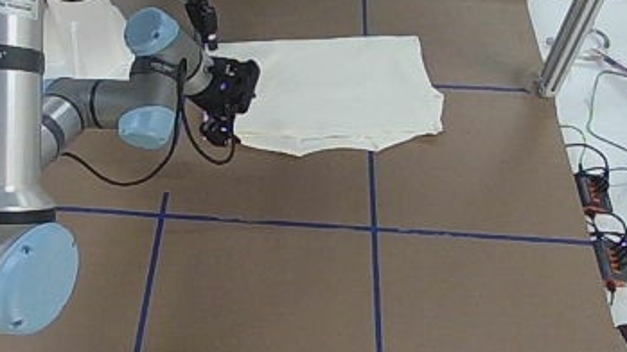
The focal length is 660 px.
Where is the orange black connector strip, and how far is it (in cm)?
(613, 250), 127.6 cm
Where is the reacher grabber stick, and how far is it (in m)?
(591, 52), 1.661 m
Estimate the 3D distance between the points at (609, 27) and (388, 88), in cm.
73.6
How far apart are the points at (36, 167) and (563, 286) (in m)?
0.92
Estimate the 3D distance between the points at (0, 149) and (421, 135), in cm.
93.9
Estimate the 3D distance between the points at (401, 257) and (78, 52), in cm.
76.5
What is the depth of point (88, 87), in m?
0.98
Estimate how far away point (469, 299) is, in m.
1.15
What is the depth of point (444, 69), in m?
1.50
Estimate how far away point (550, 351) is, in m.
1.09
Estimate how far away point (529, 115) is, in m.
1.40
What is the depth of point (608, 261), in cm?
127.4
